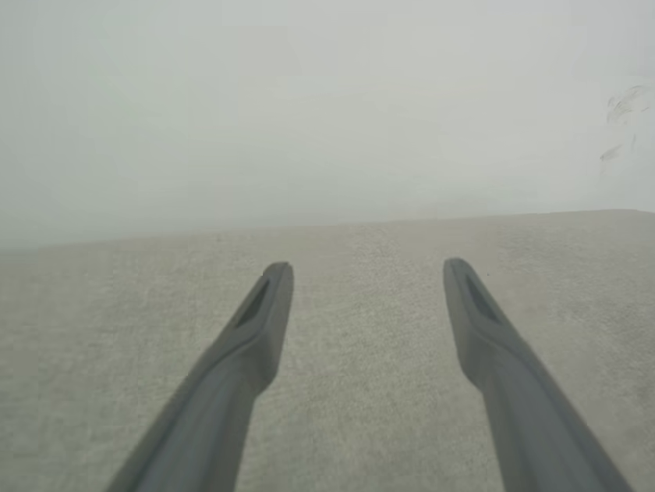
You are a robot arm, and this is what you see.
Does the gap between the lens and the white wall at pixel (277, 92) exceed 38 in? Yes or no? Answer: no
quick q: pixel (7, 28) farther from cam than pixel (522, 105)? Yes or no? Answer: no
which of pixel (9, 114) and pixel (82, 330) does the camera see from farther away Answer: pixel (9, 114)
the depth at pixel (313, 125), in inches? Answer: 19.6 in
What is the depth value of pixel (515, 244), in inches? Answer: 13.9 in
